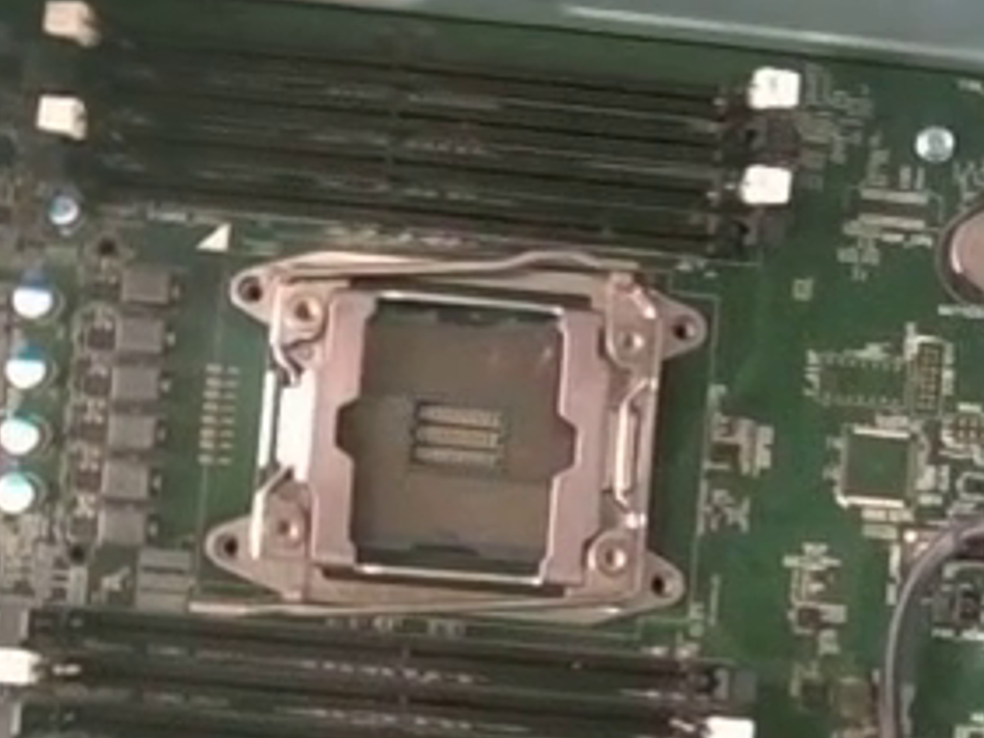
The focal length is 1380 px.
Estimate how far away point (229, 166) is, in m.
0.301
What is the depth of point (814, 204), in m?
0.306
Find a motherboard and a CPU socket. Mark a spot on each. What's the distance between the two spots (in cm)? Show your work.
Motherboard: pixel (365, 456), depth ≈ 29.8 cm
CPU socket: pixel (460, 421), depth ≈ 30.0 cm
Offset in the image plane ≈ 2.2 cm
Depth offset = 30.0 - 29.8 = 0.2 cm
Distance = √(offset in the image plane² + depth offset²) = √(2.2² + 0.2²) = 2.2 cm
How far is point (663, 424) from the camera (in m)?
0.304
